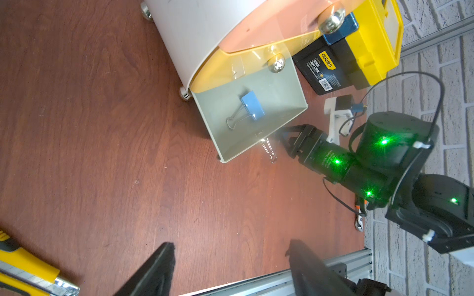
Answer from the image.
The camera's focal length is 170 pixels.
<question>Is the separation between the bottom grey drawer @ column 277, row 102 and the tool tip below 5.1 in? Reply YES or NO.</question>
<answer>NO</answer>
